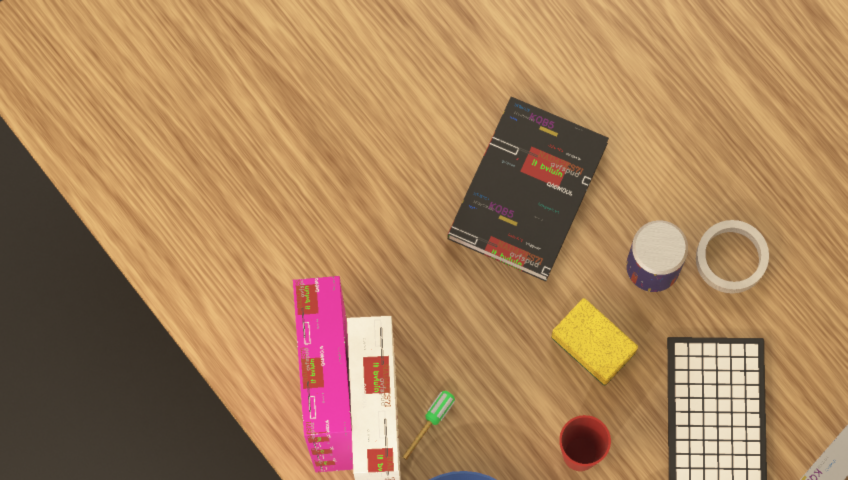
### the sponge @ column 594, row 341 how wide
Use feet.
Approx. 0.2 ft

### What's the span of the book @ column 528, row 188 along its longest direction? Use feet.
Approx. 0.7 ft

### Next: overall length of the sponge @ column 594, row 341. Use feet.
Approx. 0.3 ft

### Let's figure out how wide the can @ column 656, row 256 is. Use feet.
Approx. 0.2 ft

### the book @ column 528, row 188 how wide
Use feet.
Approx. 0.5 ft

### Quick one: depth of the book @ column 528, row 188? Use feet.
Approx. 10.7 ft

